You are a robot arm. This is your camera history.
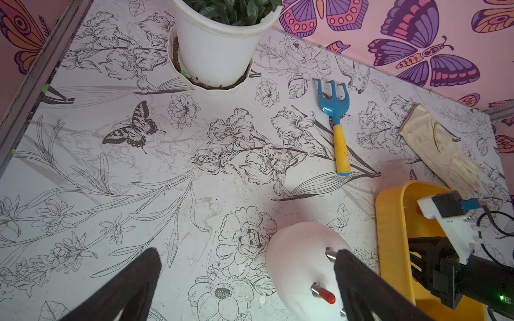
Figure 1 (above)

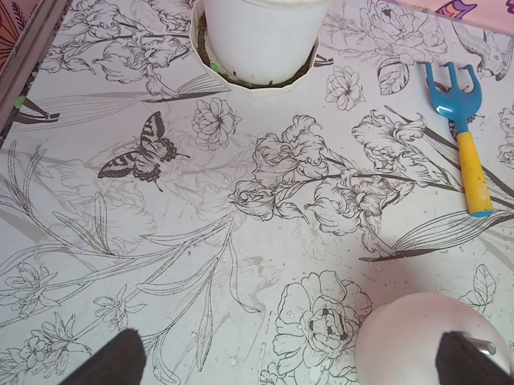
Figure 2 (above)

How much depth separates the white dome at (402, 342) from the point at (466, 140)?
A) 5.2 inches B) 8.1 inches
A
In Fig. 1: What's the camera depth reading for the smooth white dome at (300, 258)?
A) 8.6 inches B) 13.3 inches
A
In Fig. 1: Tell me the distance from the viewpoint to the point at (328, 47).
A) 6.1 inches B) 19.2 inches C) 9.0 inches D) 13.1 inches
B
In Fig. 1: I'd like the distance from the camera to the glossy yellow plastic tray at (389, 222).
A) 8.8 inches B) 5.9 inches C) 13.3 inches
C
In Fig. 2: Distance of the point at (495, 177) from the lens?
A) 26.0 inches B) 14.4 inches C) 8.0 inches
B
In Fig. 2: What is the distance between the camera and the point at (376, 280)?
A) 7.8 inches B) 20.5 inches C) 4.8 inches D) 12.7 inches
D
